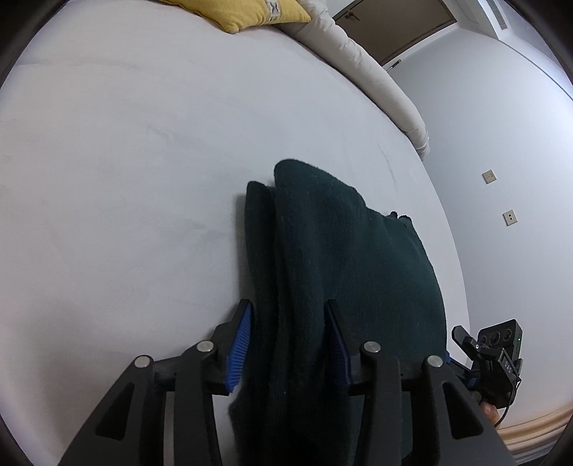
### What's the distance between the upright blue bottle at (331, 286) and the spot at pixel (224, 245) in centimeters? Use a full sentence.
I don't see any upright blue bottle in this image.

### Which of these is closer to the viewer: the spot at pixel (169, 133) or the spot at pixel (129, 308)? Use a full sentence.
In the comparison between the spot at pixel (169, 133) and the spot at pixel (129, 308), the closer to the camera is the spot at pixel (129, 308).

